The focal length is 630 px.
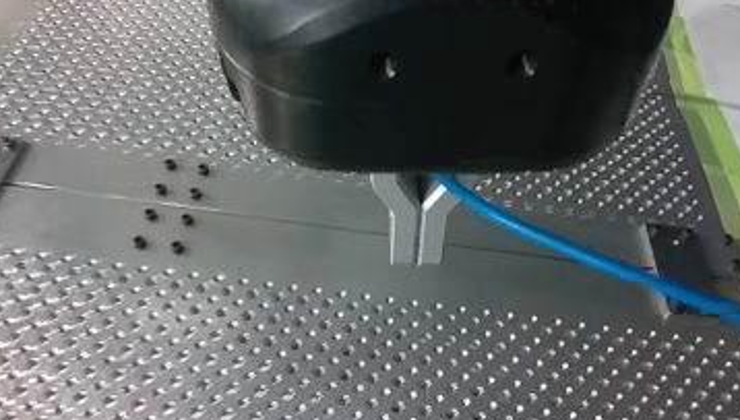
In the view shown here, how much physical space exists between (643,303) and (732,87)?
0.38 metres

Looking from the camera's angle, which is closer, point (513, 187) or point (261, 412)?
point (261, 412)

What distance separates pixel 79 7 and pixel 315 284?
449 mm

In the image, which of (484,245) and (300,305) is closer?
(300,305)

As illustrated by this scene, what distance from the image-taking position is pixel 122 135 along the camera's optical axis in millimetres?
594

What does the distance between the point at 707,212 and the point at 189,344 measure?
1.646 feet

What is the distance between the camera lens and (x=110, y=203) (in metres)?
0.54

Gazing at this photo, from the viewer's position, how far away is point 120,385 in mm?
440

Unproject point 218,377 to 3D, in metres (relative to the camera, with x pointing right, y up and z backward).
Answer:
(-0.110, -0.121, -0.453)

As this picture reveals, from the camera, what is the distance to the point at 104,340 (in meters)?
0.46

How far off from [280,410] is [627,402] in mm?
263

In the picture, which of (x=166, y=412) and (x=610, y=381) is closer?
(x=166, y=412)

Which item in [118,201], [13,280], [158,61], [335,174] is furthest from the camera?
[158,61]

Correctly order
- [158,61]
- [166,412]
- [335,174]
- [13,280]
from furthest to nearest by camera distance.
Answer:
[158,61]
[335,174]
[13,280]
[166,412]

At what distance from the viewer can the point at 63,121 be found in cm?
59.8

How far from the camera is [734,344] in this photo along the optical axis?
52.5cm

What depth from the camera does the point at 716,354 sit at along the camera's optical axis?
51.8 cm

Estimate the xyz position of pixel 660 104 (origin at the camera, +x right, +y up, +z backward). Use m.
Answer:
(0.333, 0.121, -0.724)

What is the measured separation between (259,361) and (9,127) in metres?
0.34

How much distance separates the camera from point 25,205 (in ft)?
1.74

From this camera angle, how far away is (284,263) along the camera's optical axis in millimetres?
523

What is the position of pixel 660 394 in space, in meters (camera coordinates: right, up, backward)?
(0.225, -0.143, -0.487)

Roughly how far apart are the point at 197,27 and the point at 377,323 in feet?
1.37
